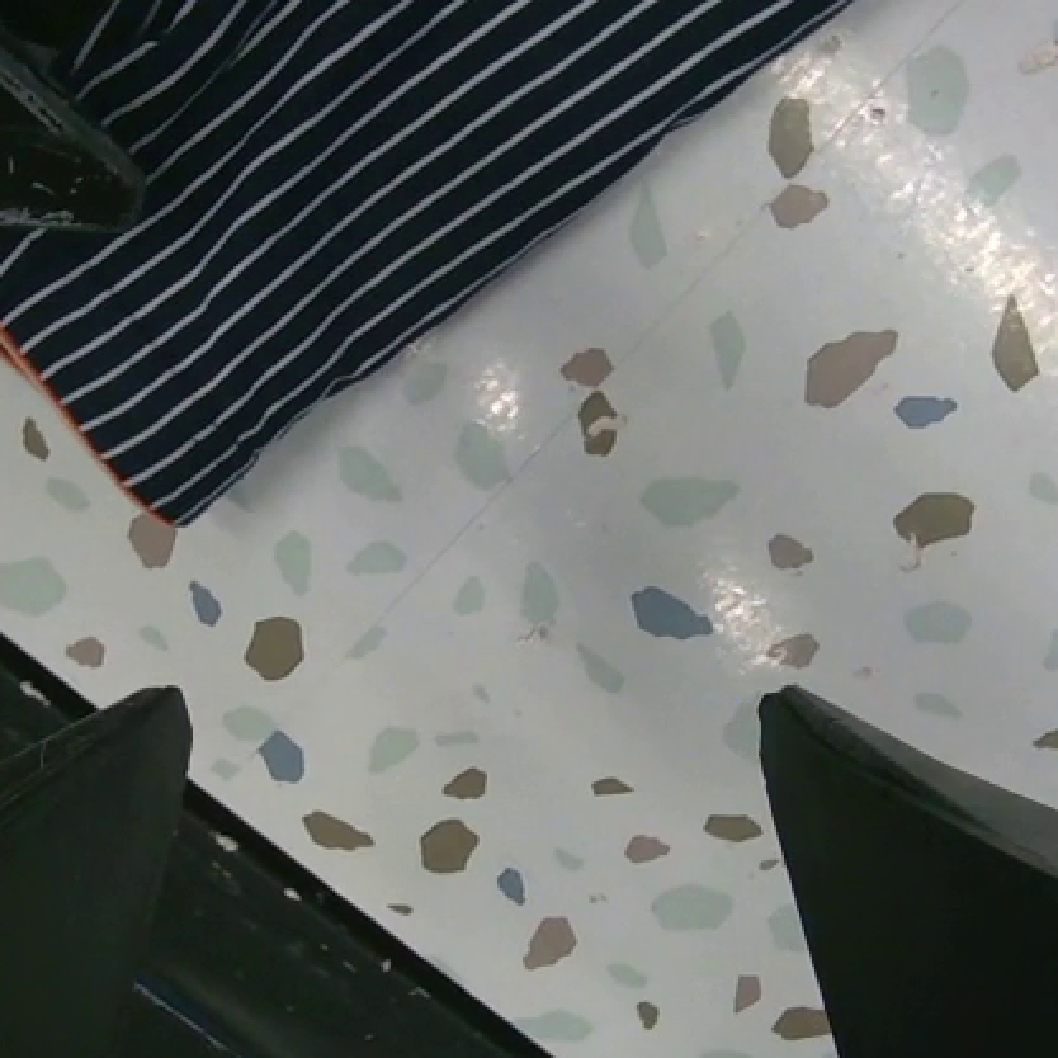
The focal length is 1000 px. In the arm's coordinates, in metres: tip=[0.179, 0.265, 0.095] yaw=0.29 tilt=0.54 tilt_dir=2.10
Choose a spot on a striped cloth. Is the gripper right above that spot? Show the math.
Striped cloth: at (359, 138)
Spot straight below the gripper: (524, 536)
Offset right in the picture ~ -0.030 m
Offset up in the picture ~ 0.083 m
Picture right, in the arm's axes = (cos(yaw), sin(yaw)) = (cos(0.29), sin(0.29)) = (0.958, 0.286)
Picture up, in the arm's axes = (-sin(yaw), cos(yaw)) = (-0.286, 0.958)
Move = offset right * picture right + offset up * picture up = -0.030 * (0.958, 0.286) + 0.083 * (-0.286, 0.958) = (-0.052, 0.071) m
Target = tip + move = (0.179, 0.265) + (-0.052, 0.071) = (0.127, 0.336) m
Length of the move = sqrt((-0.052)**2 + 0.071**2) = 0.088 m
Lined up (within 0.02 m)? 0.088 >= 0.02, so no
